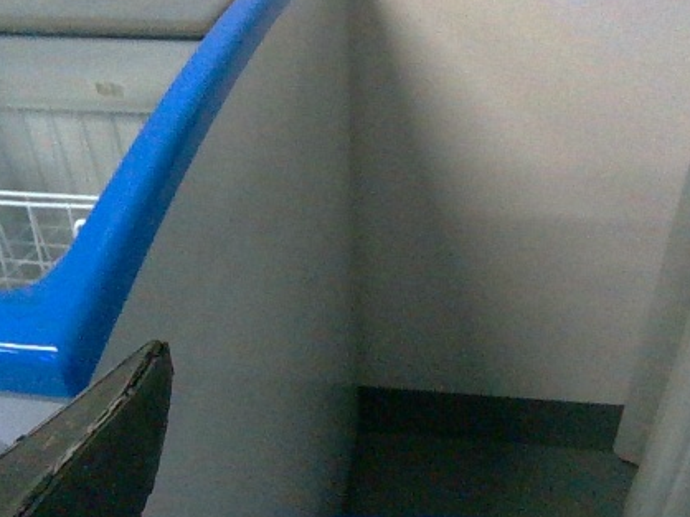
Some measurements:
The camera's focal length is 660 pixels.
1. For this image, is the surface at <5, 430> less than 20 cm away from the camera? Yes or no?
no
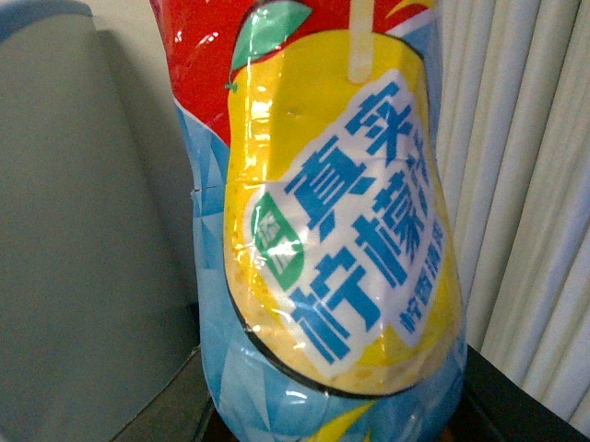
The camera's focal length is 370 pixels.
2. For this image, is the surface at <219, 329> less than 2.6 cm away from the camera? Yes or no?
no
